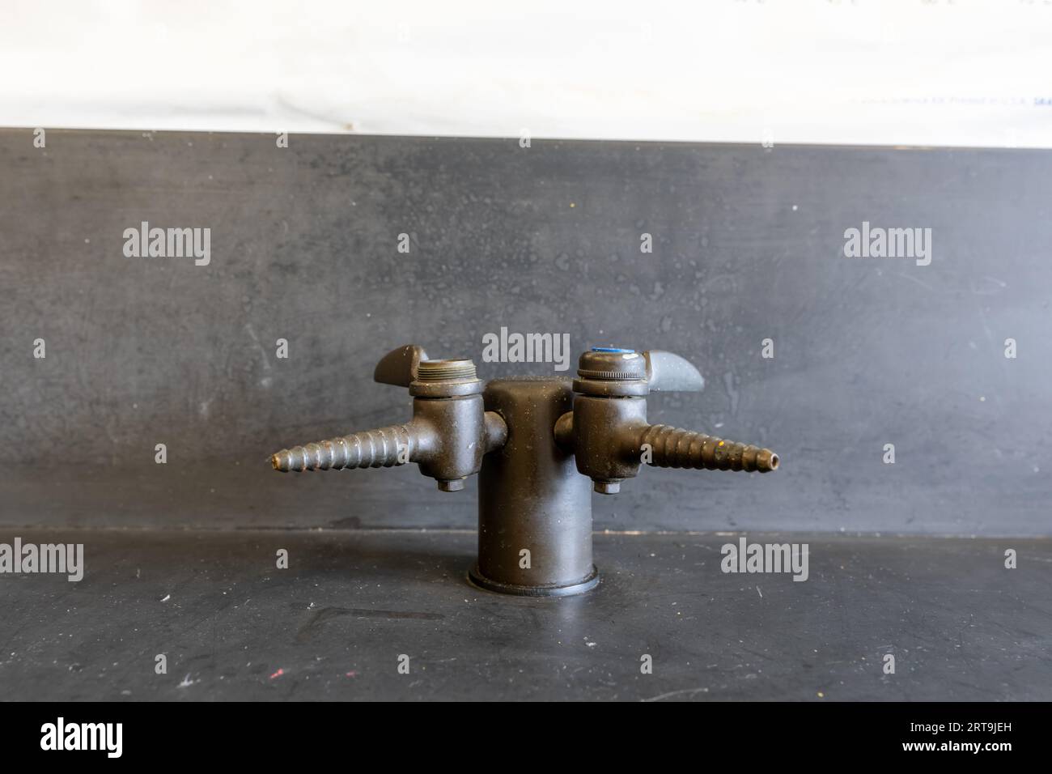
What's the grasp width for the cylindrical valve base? The width across the cylindrical valve base works out to 4.5 cm.
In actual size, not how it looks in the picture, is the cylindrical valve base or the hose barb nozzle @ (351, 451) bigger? Comparing the real dimensions of the cylindrical valve base and the hose barb nozzle @ (351, 451), the bigger is the cylindrical valve base.
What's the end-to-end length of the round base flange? Measured end to end, the round base flange is approximately 5.1 cm.
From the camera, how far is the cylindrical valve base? Along the camera's viewing axis, the cylindrical valve base is 41.5 cm out.
